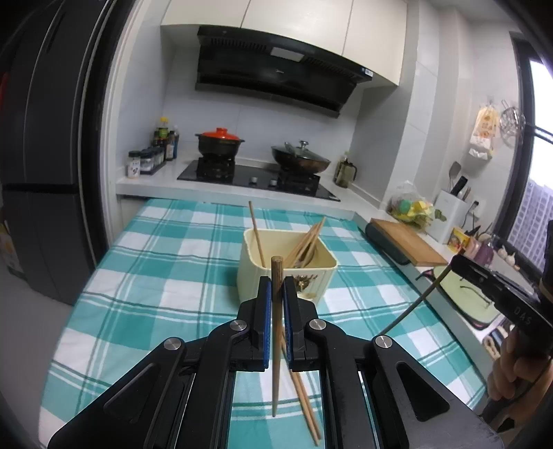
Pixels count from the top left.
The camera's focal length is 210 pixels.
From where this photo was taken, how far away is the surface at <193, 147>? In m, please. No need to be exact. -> ~1.17 metres
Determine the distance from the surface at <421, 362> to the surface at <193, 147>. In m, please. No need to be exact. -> ~1.41 metres
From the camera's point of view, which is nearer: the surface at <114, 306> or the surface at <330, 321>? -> The surface at <114, 306>
